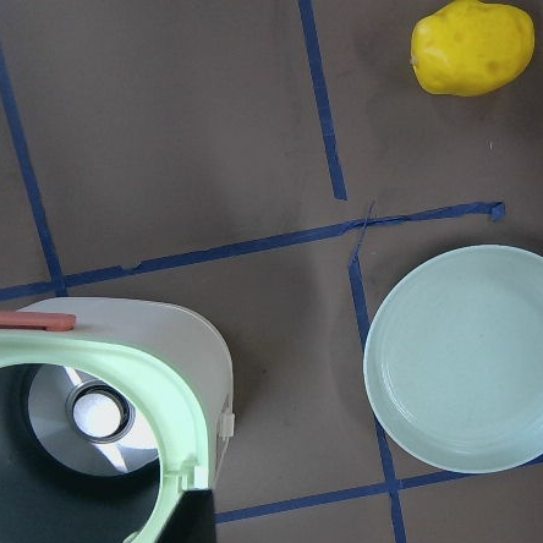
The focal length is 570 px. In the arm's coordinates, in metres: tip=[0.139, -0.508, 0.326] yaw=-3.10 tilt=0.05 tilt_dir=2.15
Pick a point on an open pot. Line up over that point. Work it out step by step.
Open pot: pixel (69, 453)
Where the gripper would land: (347, 310)
Gap right in the picture ≈ -0.222 m
Gap up in the picture ≈ -0.099 m
Picture right, in the arm's axes = (cos(yaw), sin(yaw)) = (cos(-3.10), sin(-3.10)) = (-0.999, -0.042)
Picture up, in the arm's axes = (-sin(yaw), cos(yaw)) = (0.042, -0.999)
Move = gap right × picture right + gap up × picture up = -0.222 × (-0.999, -0.042) + (-0.099) × (0.042, -0.999) = (0.218, 0.108) m
Goal = tip + move = (0.139, -0.508) + (0.218, 0.108) = (0.357, -0.400) m
Length of the move = √(0.218² + 0.108²) = 0.243 m
Lined up already (within 0.02 m)? 0.243 ≥ 0.02, so no
